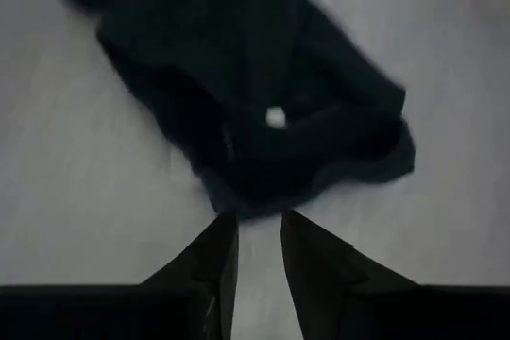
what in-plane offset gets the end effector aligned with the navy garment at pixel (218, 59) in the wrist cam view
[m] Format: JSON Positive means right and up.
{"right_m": -0.02, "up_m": 0.06}
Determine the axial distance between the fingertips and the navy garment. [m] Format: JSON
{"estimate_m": 0.11}
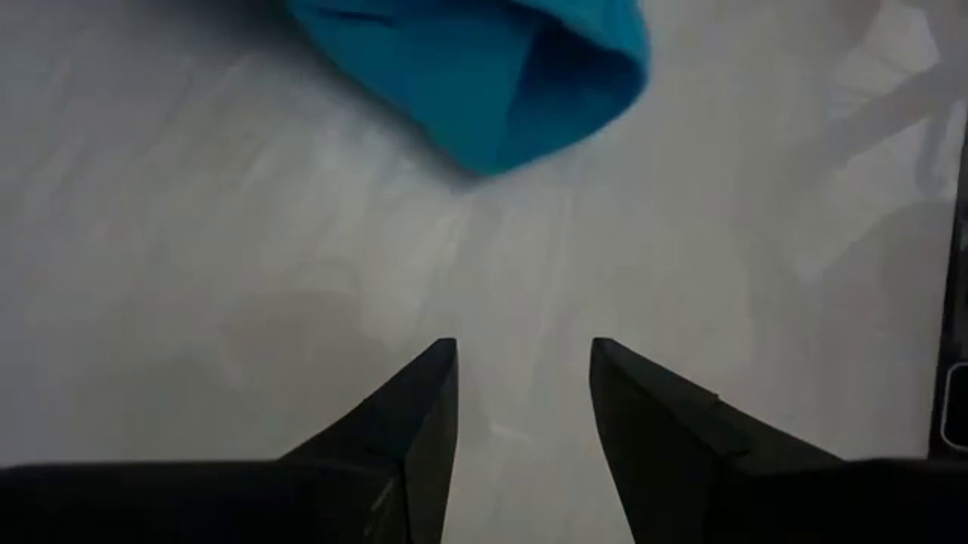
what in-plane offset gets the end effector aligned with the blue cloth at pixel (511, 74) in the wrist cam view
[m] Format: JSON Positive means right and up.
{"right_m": 0.00, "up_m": 0.06}
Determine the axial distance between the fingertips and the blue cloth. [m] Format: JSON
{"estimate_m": 0.07}
